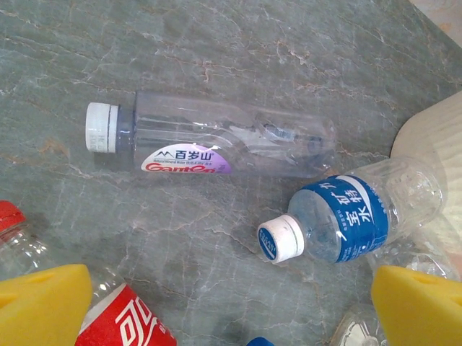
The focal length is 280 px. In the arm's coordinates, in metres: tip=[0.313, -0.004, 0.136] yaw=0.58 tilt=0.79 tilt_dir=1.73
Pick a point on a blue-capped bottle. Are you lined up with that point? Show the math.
Blue-capped bottle: at (341, 216)
Going straight down, the gripper lands at: (167, 262)
Error right in the image ≈ 0.107 m
Error up in the image ≈ 0.030 m
Image right, in the arm's axes = (cos(yaw), sin(yaw)) = (cos(0.58), sin(0.58)) = (0.836, 0.548)
Image up, in the arm's axes = (-sin(yaw), cos(yaw)) = (-0.548, 0.836)
Move = error right · image right + error up · image up = 0.107 · (0.836, 0.548) + 0.030 · (-0.548, 0.836) = (0.073, 0.084) m
New position = tip + move = (0.313, -0.004) + (0.073, 0.084) = (0.386, 0.080) m
Length of the move = √(0.073² + 0.084²) = 0.111 m
Lined up (within 0.02 m)? 0.111 ≥ 0.02, so no
